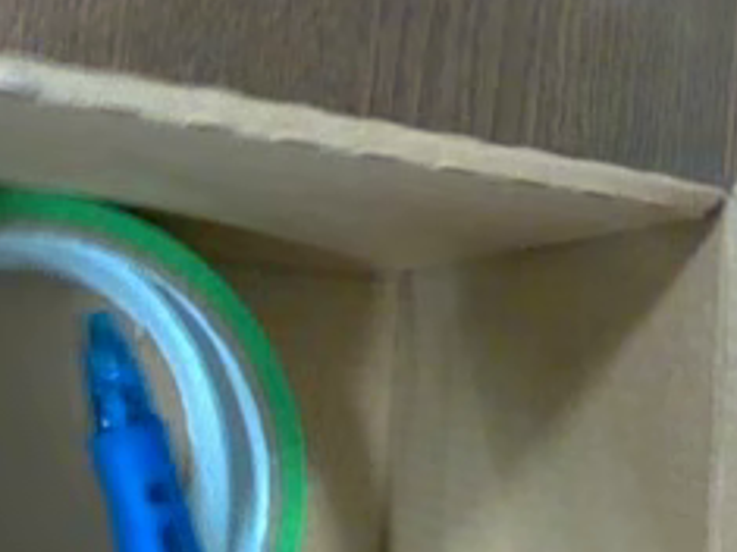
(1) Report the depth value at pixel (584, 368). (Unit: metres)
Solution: 0.160 m
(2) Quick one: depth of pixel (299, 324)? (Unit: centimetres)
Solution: 21.7 cm
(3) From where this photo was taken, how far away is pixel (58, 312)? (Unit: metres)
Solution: 0.197 m
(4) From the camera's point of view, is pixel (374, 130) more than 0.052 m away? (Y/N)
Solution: Y
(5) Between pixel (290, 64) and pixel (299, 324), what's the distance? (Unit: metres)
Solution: 0.056 m
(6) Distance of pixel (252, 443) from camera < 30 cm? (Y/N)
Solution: Y
